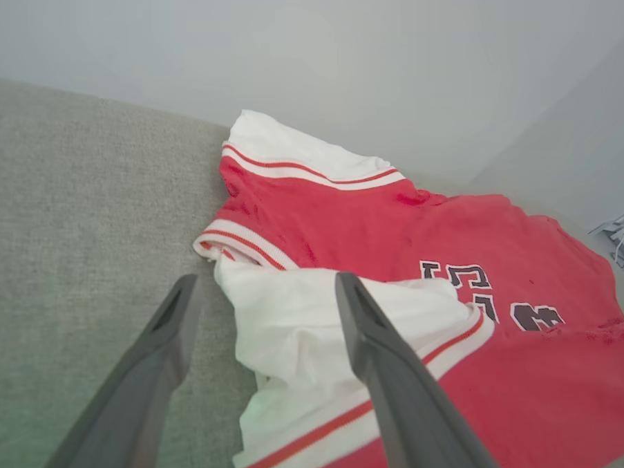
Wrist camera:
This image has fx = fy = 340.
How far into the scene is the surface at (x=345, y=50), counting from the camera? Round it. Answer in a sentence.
In this image, the depth of the surface at (x=345, y=50) is roughly 38 cm.
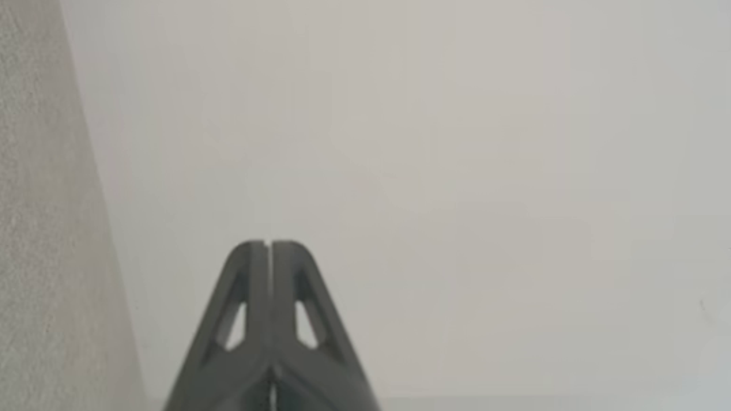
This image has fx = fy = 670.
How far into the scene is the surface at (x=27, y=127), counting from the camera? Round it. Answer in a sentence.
In this image, the depth of the surface at (x=27, y=127) is roughly 30 cm.
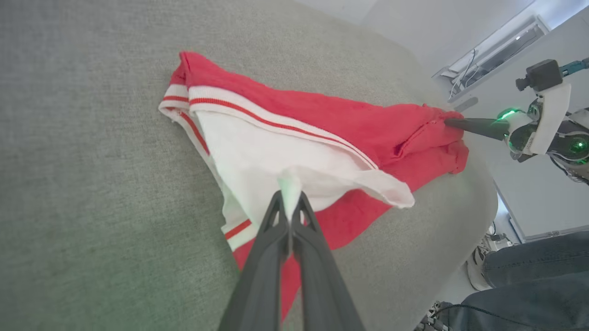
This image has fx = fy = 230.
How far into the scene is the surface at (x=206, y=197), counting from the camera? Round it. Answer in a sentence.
In this image, the depth of the surface at (x=206, y=197) is roughly 16 cm.
